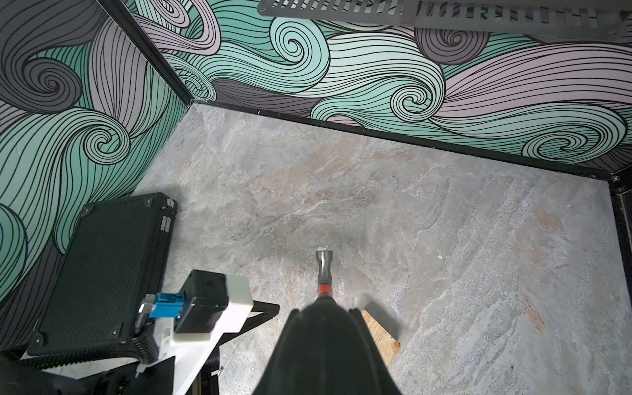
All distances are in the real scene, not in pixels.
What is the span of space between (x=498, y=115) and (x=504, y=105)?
0.028 meters

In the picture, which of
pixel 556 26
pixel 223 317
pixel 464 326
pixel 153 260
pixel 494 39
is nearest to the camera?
pixel 223 317

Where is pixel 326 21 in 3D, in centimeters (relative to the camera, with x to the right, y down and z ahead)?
(1.0, -32.1, 43.9)

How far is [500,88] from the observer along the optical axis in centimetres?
43.9

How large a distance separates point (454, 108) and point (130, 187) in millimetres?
907

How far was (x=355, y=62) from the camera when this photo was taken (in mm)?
487

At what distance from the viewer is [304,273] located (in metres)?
0.477

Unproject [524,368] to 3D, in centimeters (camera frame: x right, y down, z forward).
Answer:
(34.7, 27.6, 37.9)

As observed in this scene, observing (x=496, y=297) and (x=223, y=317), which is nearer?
(x=223, y=317)

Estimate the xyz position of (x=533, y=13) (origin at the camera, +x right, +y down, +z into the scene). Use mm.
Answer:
(219, -176, 229)

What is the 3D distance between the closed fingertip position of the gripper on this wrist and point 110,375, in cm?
20.7

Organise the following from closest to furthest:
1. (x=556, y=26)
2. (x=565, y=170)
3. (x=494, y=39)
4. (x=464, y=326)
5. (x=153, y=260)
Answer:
(x=556, y=26), (x=494, y=39), (x=464, y=326), (x=153, y=260), (x=565, y=170)

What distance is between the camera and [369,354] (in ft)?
0.239

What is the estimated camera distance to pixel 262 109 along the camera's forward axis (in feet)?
2.308

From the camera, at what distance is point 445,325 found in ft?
1.359

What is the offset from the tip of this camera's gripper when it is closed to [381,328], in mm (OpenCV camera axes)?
(113, 184, 327)

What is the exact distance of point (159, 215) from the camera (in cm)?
51.7

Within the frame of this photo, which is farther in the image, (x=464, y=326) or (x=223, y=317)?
(x=464, y=326)

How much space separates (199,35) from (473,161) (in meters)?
0.738

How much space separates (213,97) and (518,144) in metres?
0.870

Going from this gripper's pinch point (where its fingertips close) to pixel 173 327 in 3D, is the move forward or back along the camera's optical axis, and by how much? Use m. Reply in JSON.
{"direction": "forward", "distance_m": 0.074}

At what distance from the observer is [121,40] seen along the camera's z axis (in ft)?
1.882

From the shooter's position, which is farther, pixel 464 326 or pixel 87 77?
pixel 87 77

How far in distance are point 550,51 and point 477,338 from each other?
476mm

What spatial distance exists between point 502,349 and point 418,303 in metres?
0.149

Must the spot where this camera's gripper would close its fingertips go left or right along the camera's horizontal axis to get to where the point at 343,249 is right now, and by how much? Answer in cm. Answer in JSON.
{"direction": "right", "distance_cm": 4.9}

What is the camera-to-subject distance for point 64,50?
0.486 m
